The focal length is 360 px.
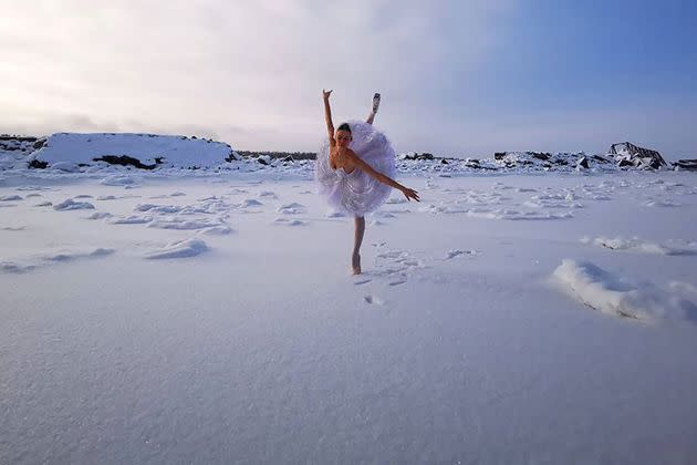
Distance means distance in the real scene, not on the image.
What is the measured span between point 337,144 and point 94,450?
1.98 m

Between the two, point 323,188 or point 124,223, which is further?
point 124,223

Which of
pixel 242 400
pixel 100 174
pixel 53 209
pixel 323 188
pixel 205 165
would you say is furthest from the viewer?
pixel 205 165

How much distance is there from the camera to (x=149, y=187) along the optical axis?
8.71m

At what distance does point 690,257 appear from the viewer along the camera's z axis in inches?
99.8

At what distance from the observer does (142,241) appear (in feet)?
10.4

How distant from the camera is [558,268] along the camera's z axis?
2162 mm

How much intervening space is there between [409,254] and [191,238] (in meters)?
1.81

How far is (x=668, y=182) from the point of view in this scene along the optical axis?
34.6ft

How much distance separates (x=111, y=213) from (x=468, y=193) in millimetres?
6524

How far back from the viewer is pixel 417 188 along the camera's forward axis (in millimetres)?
9203

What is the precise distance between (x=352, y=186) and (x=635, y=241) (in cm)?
220

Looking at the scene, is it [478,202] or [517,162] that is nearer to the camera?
[478,202]

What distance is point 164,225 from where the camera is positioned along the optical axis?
386cm

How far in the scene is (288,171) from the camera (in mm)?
13734

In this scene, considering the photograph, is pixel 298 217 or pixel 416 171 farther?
pixel 416 171

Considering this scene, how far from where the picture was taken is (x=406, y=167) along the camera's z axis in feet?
53.3

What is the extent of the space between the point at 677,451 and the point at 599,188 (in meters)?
9.44

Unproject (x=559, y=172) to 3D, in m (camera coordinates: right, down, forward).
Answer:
(8.95, -2.56, 15.48)

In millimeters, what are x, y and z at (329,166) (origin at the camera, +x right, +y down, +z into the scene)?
(-143, -486, 2689)

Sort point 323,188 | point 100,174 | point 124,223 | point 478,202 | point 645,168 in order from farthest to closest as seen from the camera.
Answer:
1. point 645,168
2. point 100,174
3. point 478,202
4. point 124,223
5. point 323,188

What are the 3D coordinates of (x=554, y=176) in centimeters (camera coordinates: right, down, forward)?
(751, -203, 1327)

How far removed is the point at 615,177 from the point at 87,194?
15855 mm
